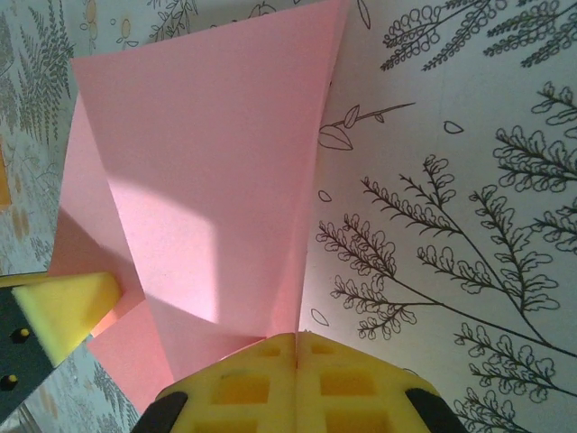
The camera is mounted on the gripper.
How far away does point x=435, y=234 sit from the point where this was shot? 80 millimeters
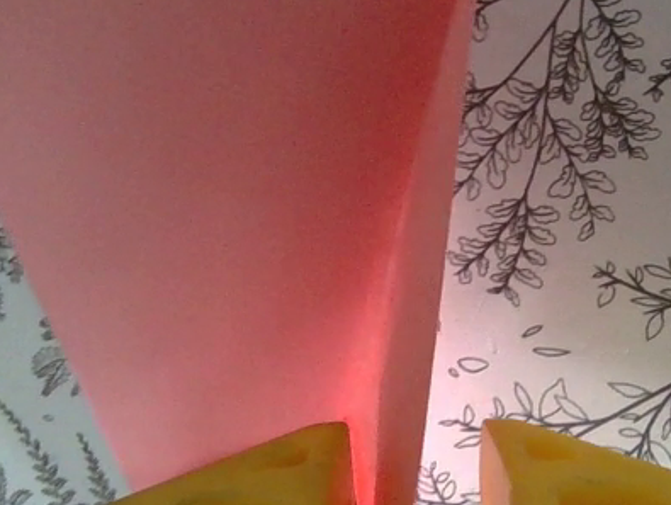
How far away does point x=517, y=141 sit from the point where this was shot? 98 millimeters
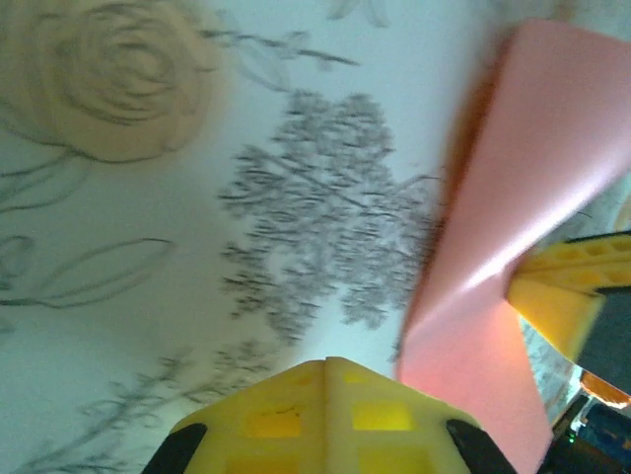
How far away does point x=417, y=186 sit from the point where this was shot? 108 millimeters
